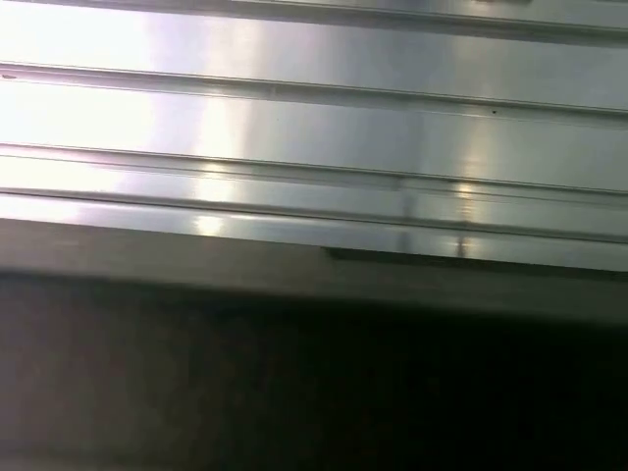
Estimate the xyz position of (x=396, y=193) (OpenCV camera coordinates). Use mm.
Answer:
(44, -25, 206)

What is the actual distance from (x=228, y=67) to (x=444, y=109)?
10.9cm

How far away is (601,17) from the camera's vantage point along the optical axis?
0.619 feet

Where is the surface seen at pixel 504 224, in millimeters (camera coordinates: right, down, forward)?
(102, -9, 207)

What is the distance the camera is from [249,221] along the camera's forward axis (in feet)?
0.684

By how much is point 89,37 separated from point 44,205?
91 millimetres

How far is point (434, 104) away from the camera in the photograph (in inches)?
7.61

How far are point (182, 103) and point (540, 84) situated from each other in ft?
0.585

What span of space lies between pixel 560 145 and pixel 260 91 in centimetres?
15.6

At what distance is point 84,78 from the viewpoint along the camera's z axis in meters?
0.189

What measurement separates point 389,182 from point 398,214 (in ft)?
0.059

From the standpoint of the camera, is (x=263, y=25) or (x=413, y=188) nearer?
(x=263, y=25)

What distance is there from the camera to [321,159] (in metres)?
0.201

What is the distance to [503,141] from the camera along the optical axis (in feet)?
0.651

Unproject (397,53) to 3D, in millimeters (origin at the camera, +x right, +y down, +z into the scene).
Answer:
(41, -92, 189)

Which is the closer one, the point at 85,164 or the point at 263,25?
the point at 263,25

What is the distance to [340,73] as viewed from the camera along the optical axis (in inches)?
7.45

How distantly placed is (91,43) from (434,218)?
19.2 cm

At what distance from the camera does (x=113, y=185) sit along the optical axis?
20.8cm

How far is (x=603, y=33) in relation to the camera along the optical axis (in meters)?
0.189
